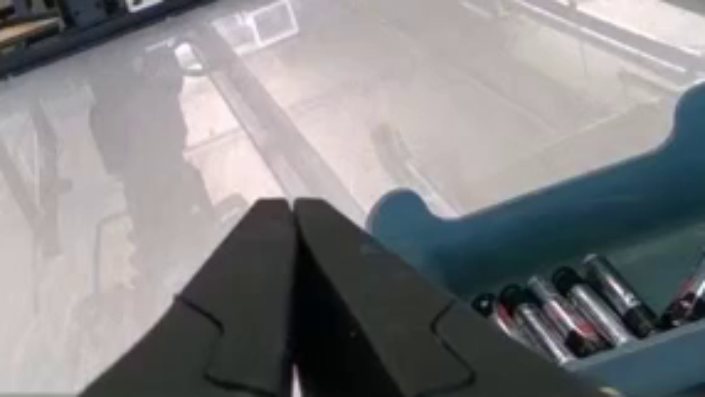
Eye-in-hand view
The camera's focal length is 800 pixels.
true distance the spot at pixel 3,176 to the spot at pixel 311,60:
0.236 m
measured depth of the spot at pixel 3,176:
0.533 m
direct distance the spot at pixel 644,334–the spot at pixel 126,94:
0.432 m
